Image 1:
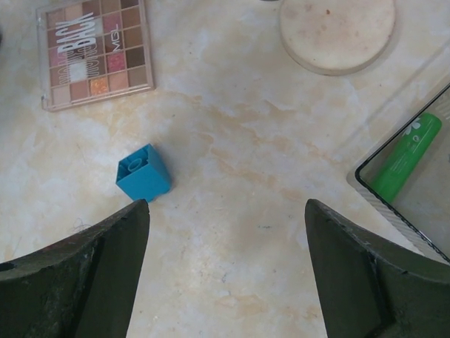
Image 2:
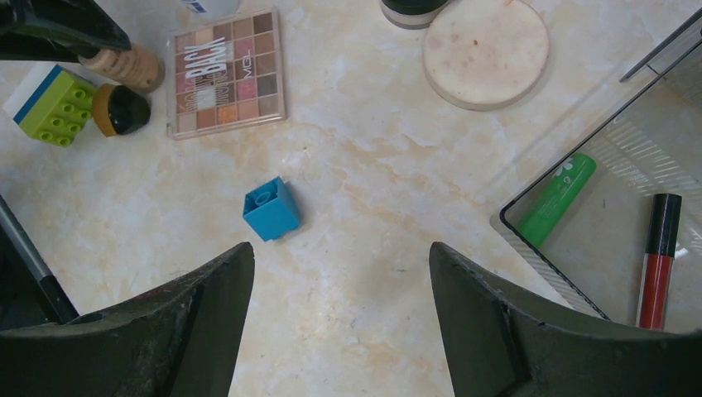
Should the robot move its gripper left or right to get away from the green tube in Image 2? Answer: Left
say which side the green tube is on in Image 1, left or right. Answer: Right
